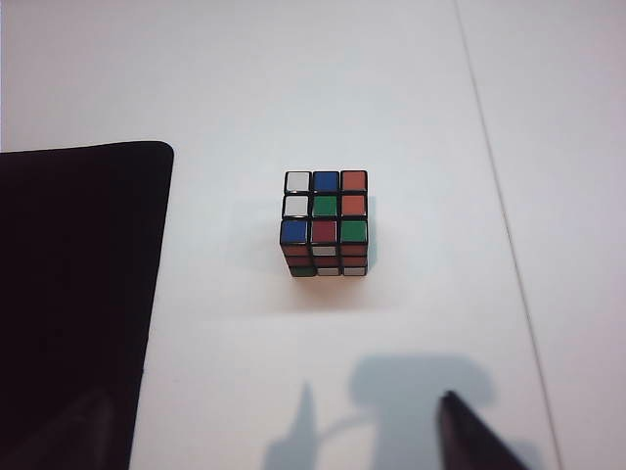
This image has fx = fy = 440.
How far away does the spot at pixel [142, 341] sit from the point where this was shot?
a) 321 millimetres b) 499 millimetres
a) 321 millimetres

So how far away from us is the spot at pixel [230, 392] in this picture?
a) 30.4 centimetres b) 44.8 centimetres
a) 30.4 centimetres

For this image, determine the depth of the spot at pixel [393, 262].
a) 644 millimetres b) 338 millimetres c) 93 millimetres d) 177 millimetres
b) 338 millimetres

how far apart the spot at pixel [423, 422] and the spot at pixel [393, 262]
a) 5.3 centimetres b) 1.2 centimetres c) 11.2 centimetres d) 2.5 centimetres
c) 11.2 centimetres

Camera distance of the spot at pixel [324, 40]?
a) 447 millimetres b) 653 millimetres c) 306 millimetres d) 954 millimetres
a) 447 millimetres

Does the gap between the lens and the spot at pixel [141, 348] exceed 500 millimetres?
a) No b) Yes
a) No

